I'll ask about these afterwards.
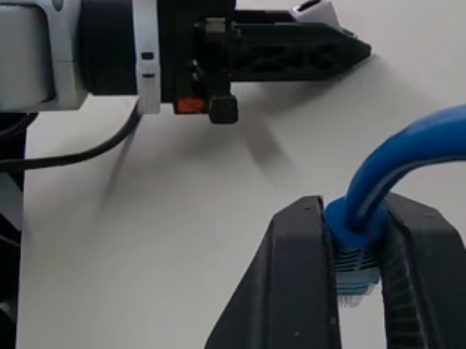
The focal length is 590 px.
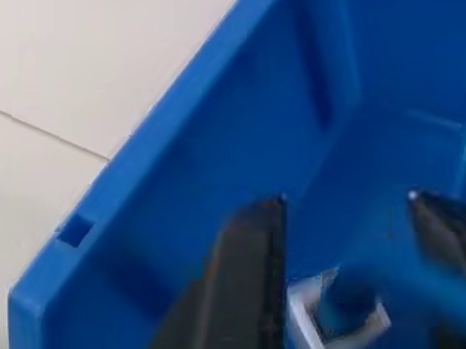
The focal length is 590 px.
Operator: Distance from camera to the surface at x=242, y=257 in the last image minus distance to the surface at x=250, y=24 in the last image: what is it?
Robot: Roughly -86 millimeters
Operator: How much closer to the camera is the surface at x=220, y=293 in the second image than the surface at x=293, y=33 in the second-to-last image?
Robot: 222 millimeters
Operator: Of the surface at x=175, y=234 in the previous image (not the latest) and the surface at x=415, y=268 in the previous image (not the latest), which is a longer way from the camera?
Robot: The surface at x=175, y=234 in the previous image (not the latest)
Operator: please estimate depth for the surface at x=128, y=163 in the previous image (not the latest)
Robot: Roughly 331 millimeters
